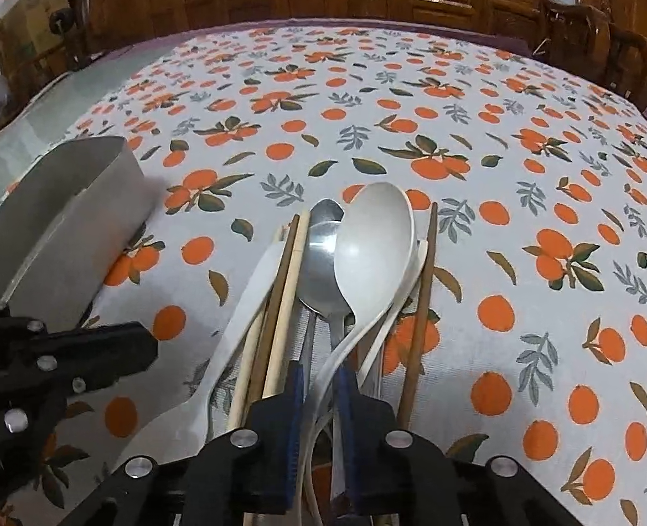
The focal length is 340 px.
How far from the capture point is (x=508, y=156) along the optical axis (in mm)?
233

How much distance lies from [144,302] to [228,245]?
60 millimetres

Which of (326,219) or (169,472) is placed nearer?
(169,472)

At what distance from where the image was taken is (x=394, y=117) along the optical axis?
270mm

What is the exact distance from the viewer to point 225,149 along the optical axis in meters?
0.257

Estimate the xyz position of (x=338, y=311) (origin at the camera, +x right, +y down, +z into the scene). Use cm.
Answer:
(0.7, 2.2, 15.5)

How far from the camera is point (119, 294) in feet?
0.590

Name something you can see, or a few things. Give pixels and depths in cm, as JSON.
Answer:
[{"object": "large white spoon", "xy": [373, 248], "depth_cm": 14.9}, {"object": "metal spoon", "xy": [320, 259], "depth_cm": 16.8}, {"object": "small white spoon", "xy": [246, 298], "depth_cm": 16.4}, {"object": "grey metal tray", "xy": [63, 226], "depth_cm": 14.7}, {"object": "dark chopstick", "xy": [420, 315], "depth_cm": 15.7}]

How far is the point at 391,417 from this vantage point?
0.088 metres

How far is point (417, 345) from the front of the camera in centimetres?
14.8

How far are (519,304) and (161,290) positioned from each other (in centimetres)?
19.6

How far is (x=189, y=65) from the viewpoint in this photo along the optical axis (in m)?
0.433

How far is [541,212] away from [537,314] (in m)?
0.083

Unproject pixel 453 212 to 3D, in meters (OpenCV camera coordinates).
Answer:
(0.079, -0.032, 0.197)

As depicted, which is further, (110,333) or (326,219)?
(326,219)

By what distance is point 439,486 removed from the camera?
0.189 ft

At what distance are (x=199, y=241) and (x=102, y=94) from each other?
18.86 inches

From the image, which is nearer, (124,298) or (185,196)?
(124,298)
